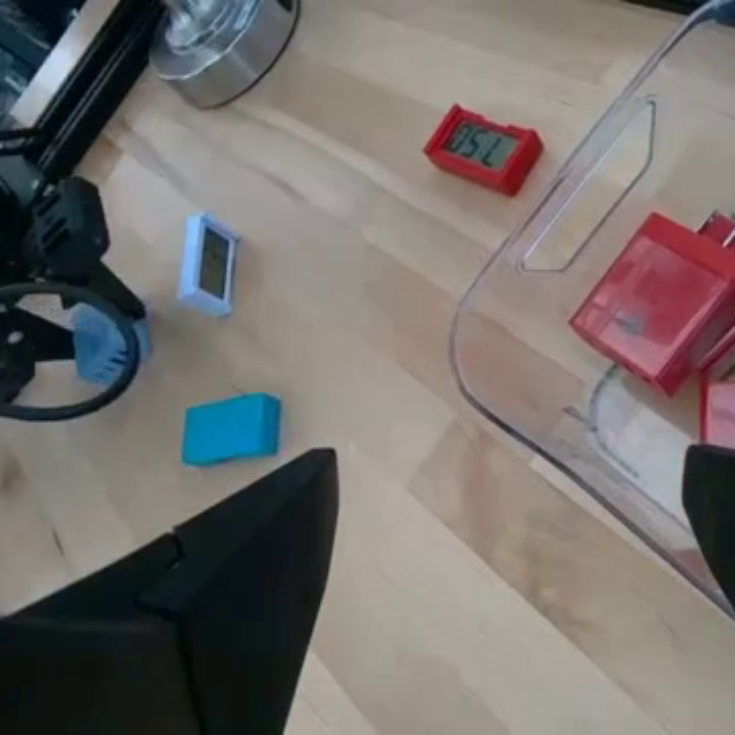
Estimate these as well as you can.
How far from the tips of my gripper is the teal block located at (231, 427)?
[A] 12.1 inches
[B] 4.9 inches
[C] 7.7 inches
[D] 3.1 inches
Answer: [A] 12.1 inches
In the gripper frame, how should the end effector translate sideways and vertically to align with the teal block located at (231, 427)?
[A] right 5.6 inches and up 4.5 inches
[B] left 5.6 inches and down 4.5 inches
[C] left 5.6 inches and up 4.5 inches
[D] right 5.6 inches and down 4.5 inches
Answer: [B] left 5.6 inches and down 4.5 inches
